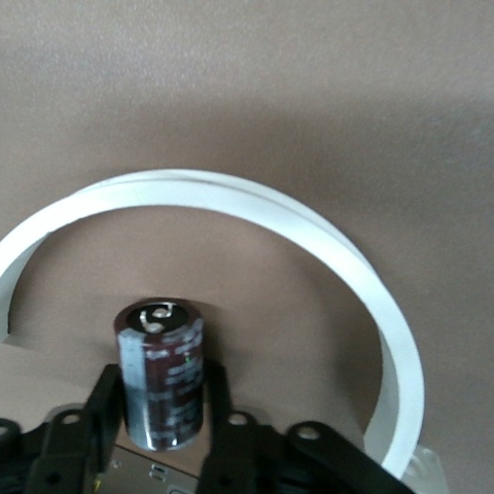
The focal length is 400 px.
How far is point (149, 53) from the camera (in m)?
0.120
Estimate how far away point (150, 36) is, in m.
0.118
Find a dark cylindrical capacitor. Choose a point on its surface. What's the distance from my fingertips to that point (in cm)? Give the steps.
Where the fingertips would meet: pixel (163, 402), depth ≈ 16.4 cm
Dark cylindrical capacitor: pixel (162, 361), depth ≈ 12.8 cm
Forward = object depth − fingertip depth = 12.8 − 16.4 = -3.6 cm
Right of the fingertips ≈ 0.2 cm
Down from the fingertips ≈ -2.7 cm
Distance = √(forward² + right² + down²) = √((-3.6)² + 0.2² + (-2.7)²) = 4.5 cm
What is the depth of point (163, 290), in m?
0.148
